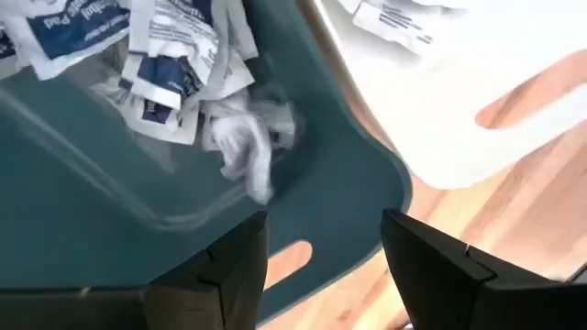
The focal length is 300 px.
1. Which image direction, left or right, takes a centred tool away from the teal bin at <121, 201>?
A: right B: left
A
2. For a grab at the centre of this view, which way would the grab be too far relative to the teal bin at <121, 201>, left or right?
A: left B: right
B
